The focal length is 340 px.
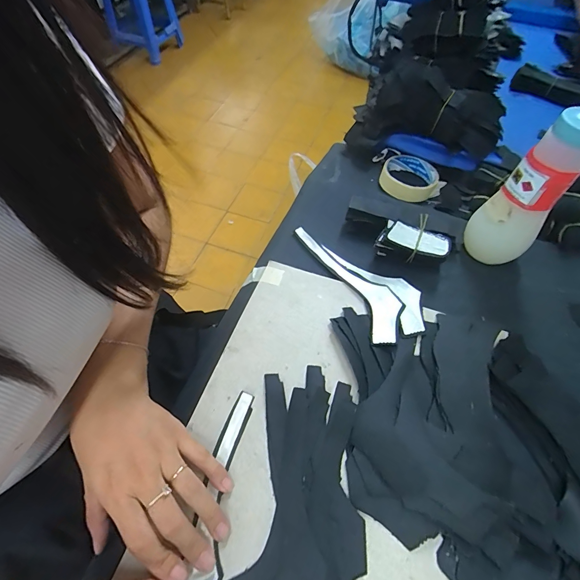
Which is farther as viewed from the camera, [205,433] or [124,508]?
[205,433]

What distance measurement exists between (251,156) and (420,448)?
66.13 inches

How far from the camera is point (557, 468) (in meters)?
0.297

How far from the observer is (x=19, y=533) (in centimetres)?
31.4

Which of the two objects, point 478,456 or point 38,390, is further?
point 478,456

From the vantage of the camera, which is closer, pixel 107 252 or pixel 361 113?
pixel 107 252

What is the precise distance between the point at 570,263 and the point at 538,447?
26.3 centimetres

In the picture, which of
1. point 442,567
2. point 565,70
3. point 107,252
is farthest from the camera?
point 565,70

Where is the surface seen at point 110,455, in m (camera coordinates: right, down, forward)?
(-0.134, 0.124, 0.254)

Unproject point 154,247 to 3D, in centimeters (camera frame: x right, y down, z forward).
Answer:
(-10.2, -3.2, 25.6)

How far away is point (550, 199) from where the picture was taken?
345 mm

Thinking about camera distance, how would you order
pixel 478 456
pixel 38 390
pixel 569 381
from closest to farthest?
pixel 38 390 < pixel 478 456 < pixel 569 381

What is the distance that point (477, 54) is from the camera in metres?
0.525

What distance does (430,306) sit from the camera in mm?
391

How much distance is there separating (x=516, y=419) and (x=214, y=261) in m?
1.141

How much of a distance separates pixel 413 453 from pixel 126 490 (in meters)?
0.231

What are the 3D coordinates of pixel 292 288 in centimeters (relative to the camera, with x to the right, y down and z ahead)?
(0.3, -0.1, 39.9)

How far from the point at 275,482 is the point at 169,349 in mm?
212

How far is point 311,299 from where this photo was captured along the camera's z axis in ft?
1.292

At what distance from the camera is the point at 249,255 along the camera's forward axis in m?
1.349

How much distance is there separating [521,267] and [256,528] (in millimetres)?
411

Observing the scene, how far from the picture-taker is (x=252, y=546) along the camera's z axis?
267mm

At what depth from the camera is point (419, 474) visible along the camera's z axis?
28.4cm
